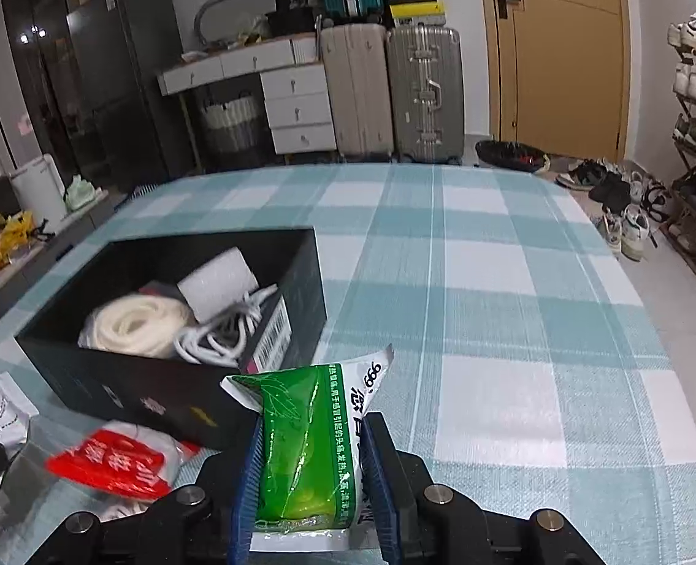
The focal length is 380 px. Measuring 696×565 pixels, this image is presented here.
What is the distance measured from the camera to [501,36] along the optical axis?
1706 mm

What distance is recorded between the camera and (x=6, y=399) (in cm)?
13.3

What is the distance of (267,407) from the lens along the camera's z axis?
112 mm

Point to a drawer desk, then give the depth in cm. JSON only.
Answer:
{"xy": [289, 92], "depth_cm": 176.4}

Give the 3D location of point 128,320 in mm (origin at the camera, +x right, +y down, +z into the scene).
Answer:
(-135, 20, 204)

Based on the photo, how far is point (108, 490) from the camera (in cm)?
12.1

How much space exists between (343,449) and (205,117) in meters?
2.220

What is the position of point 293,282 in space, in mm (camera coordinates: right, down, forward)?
(-28, 0, 193)

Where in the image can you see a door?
[558, 25]

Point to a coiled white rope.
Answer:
[138,325]

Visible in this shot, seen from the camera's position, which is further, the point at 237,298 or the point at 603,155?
the point at 603,155

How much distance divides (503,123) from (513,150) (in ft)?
3.499

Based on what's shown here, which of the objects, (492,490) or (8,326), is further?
(8,326)

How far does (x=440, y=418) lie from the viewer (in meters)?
0.195

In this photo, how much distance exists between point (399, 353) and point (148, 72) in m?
2.395

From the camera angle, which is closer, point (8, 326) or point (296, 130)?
point (8, 326)

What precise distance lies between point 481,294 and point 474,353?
0.066 meters

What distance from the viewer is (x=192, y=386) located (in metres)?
0.150

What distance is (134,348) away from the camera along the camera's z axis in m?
0.185

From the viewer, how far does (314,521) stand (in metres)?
0.092
